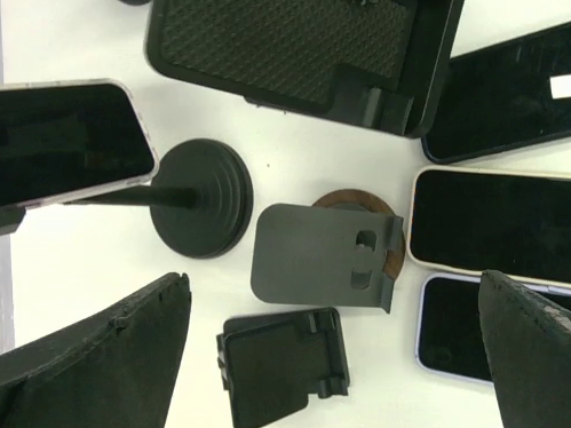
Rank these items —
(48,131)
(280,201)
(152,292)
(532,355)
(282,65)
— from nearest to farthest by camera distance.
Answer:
(532,355), (152,292), (282,65), (48,131), (280,201)

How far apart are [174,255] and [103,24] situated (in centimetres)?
26.1

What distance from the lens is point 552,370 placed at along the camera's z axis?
0.301 feet

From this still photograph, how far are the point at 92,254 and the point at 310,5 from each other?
46.0 cm

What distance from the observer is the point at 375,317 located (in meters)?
0.390

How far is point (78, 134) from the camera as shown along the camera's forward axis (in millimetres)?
328

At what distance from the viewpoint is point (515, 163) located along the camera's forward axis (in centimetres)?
33.5

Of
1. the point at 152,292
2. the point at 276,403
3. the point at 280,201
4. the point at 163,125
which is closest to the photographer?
the point at 152,292

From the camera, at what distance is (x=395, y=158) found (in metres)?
0.383

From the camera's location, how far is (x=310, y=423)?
0.420m

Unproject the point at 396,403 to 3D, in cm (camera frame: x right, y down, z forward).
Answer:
(8.8, 14.9, 38.1)

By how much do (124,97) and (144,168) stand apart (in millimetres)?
53

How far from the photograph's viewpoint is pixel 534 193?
1.053 feet

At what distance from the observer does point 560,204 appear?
31.3 centimetres

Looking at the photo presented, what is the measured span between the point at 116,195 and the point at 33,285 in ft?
0.951

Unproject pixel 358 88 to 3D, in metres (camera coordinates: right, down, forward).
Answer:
(0.028, -0.047, 0.183)

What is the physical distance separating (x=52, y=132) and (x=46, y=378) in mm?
271

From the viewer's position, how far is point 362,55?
0.584 feet

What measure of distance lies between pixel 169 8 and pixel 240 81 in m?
0.029

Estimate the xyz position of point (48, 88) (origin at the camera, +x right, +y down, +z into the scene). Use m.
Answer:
(-0.147, -0.078, 0.326)

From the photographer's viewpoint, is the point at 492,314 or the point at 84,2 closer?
the point at 492,314

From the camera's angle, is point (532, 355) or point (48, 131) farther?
point (48, 131)

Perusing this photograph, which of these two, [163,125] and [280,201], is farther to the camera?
[163,125]
